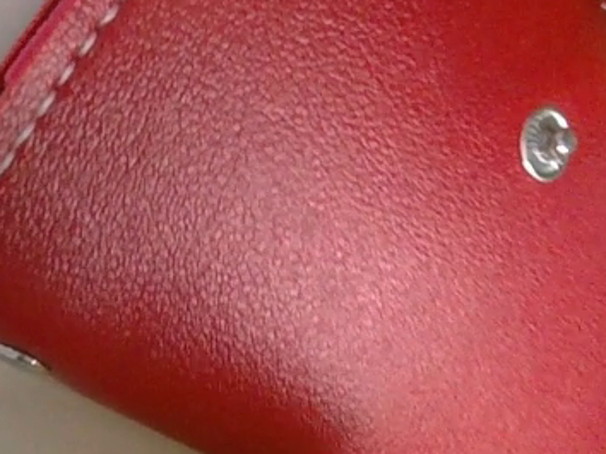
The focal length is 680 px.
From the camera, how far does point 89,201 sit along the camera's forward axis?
62 mm

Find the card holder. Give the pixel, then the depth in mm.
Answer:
[339,194], 76 mm

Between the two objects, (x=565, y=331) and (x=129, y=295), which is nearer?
(x=129, y=295)

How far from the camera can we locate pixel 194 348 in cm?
7.0

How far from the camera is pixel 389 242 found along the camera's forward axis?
8.1cm

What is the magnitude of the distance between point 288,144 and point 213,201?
0.010 meters

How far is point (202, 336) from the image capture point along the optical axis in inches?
2.76

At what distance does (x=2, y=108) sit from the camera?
0.057m

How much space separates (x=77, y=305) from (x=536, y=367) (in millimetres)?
66

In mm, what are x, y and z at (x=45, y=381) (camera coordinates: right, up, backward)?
(-29, -17, -73)

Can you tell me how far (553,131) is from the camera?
3.57 inches

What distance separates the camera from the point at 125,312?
6.5 cm

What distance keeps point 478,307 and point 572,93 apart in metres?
0.030

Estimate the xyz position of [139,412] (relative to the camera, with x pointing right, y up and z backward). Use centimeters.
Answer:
(-1.8, -2.0, -7.0)

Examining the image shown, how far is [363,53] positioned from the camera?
7.5 centimetres

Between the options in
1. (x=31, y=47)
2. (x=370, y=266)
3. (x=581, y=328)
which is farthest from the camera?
(x=581, y=328)

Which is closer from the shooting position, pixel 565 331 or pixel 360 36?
pixel 360 36

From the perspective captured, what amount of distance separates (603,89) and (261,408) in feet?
0.202
